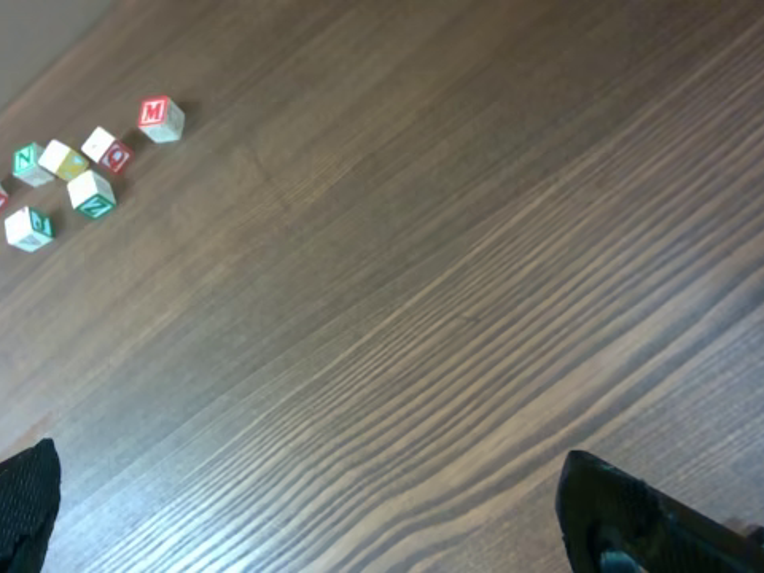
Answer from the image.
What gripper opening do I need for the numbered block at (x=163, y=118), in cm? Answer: 4.1 centimeters
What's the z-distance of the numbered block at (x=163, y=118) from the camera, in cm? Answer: 48.2 centimeters
